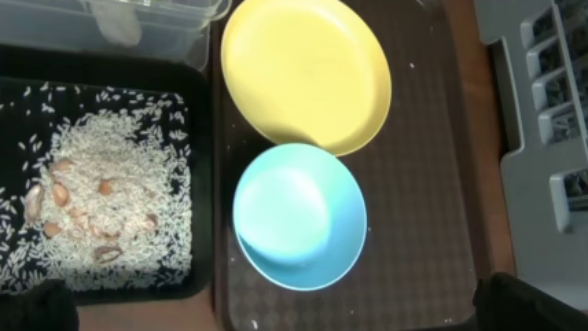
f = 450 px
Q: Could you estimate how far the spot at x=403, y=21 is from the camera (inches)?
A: Somewhere near 20.9 inches.
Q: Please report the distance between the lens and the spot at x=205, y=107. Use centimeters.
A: 38.2 centimeters or so.
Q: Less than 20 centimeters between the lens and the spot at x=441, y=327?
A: nope
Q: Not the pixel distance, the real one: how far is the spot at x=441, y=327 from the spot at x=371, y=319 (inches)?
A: The distance is about 3.2 inches.
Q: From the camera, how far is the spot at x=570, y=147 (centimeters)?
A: Roughly 47.0 centimeters from the viewpoint.
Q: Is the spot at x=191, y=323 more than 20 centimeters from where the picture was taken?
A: yep
